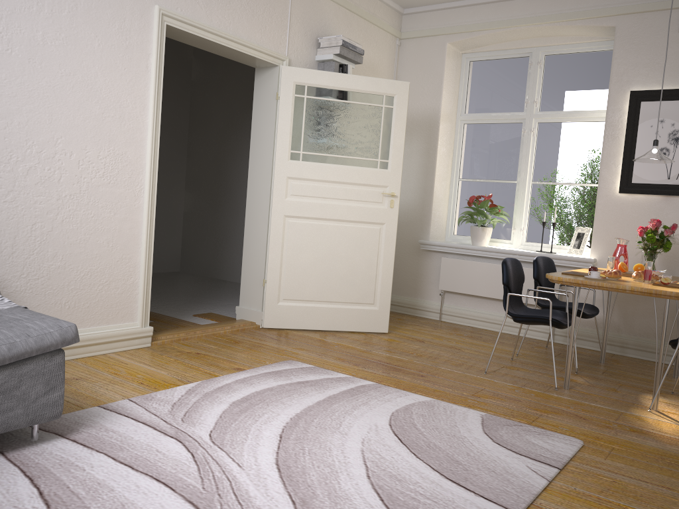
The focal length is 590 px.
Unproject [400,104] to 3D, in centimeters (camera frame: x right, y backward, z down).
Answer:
(31, -497, -128)

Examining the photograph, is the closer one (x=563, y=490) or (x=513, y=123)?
(x=563, y=490)

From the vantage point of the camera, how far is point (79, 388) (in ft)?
10.1

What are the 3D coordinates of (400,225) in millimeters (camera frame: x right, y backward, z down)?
(406, -6299, -316)

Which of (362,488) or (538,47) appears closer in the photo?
(362,488)

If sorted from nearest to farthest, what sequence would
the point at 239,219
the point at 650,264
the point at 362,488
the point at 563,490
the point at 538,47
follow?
the point at 362,488 → the point at 563,490 → the point at 650,264 → the point at 538,47 → the point at 239,219

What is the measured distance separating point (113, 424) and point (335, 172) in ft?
9.36

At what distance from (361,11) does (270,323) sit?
3.06 meters

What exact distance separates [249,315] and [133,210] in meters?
1.51

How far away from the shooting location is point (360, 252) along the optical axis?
5020 millimetres

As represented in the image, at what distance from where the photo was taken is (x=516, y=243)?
234 inches

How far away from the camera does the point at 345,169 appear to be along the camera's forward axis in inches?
194

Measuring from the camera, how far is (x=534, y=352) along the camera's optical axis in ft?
16.0

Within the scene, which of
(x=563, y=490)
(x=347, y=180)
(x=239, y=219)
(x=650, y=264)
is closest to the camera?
(x=563, y=490)

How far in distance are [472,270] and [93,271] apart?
345 centimetres

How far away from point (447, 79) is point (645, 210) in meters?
2.35

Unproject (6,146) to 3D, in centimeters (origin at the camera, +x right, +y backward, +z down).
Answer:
(-193, -318, -59)

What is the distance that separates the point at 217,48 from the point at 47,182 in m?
1.70

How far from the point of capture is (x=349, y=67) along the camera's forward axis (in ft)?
17.0

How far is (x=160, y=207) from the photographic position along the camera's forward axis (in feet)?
26.2

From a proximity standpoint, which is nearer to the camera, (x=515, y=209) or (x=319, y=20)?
(x=319, y=20)

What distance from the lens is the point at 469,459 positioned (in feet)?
8.40

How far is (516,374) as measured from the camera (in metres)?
4.12
